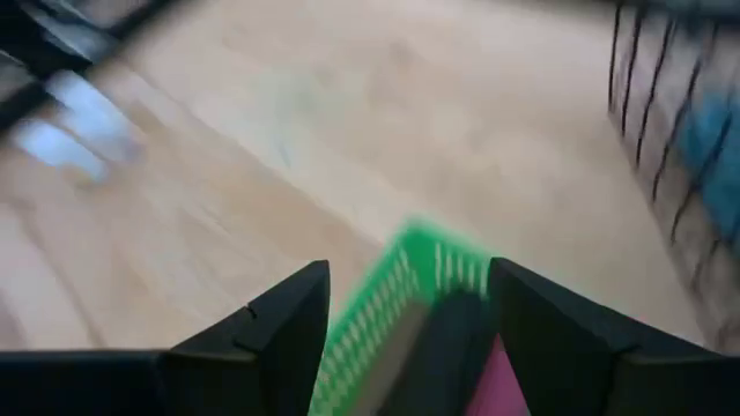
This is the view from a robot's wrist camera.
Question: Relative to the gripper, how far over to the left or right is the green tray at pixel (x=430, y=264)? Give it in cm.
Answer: Right by 2.3 centimetres

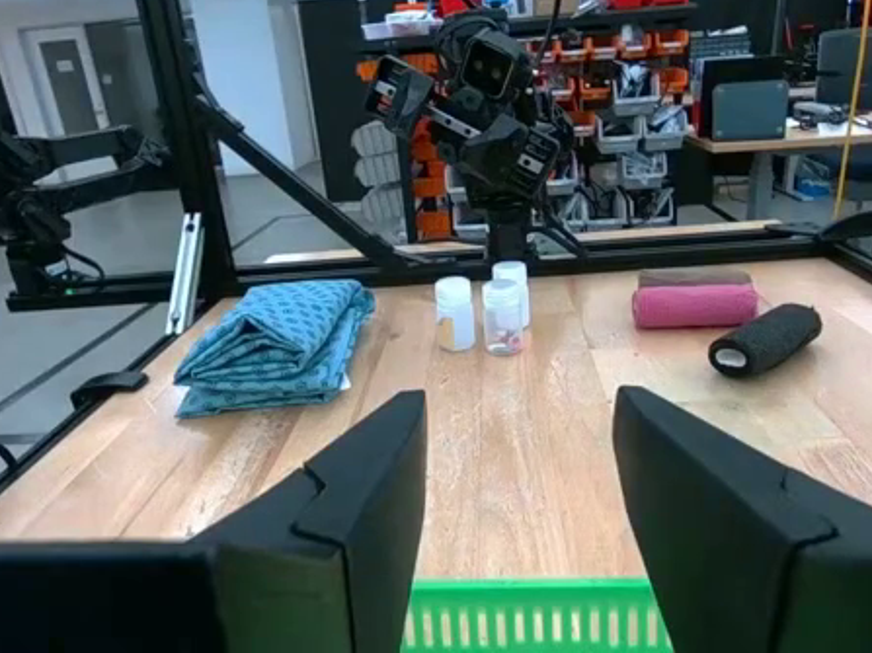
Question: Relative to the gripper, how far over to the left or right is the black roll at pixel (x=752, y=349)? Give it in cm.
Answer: Right by 20.6 centimetres

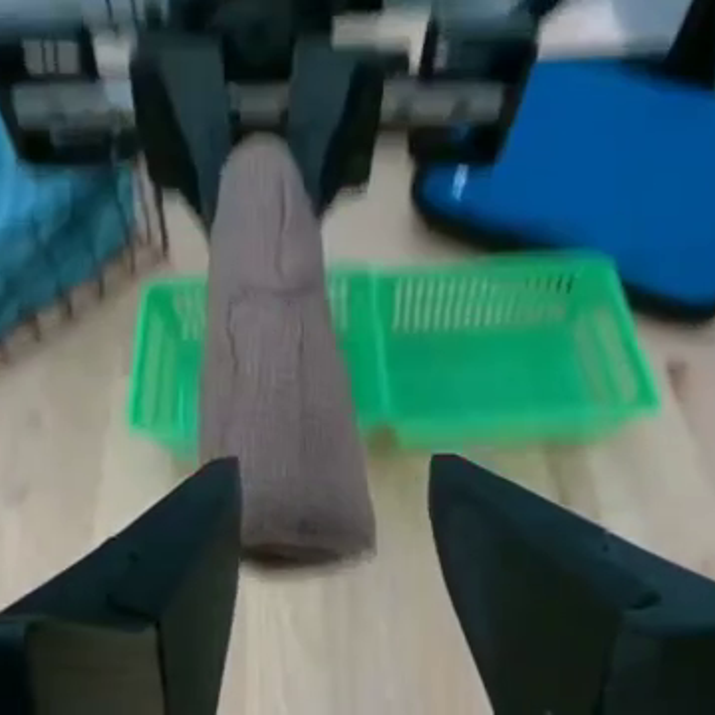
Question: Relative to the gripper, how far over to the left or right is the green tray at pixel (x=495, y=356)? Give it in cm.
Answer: Right by 14.0 centimetres

